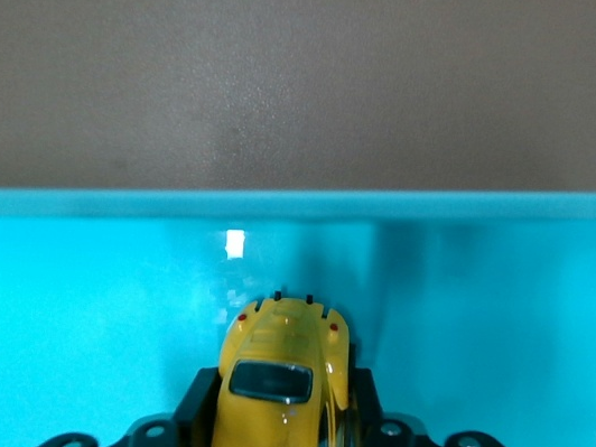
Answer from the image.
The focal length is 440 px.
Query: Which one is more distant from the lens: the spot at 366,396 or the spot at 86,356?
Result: The spot at 86,356
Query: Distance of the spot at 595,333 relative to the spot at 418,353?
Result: 7.0 cm
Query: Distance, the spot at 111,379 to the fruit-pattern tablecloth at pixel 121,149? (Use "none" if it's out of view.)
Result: none
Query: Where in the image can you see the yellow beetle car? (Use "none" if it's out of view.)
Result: 280,392
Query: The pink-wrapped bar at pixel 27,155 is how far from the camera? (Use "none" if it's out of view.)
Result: none
